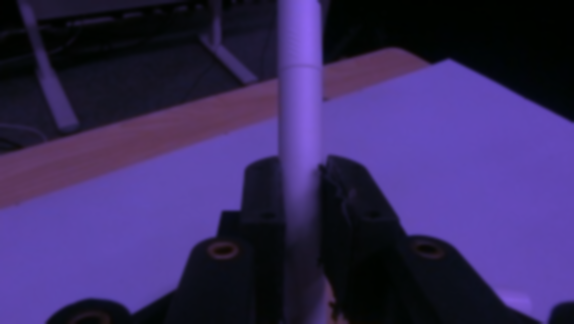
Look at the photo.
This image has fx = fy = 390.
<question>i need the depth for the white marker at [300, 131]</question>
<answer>0.10 metres</answer>
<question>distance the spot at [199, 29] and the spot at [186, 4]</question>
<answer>0.20 metres</answer>
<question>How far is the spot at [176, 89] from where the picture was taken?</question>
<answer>1.57 metres</answer>
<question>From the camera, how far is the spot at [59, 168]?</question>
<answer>0.36 metres</answer>
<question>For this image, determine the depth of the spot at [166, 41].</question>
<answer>1.86 metres</answer>
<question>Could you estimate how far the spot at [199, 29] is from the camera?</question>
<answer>2.00 metres</answer>
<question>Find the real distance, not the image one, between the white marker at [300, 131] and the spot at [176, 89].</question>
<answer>1.56 metres</answer>
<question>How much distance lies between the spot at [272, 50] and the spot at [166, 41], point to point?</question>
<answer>0.52 metres</answer>
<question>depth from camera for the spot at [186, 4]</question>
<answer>2.08 metres</answer>
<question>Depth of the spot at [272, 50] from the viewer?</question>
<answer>1.94 metres</answer>
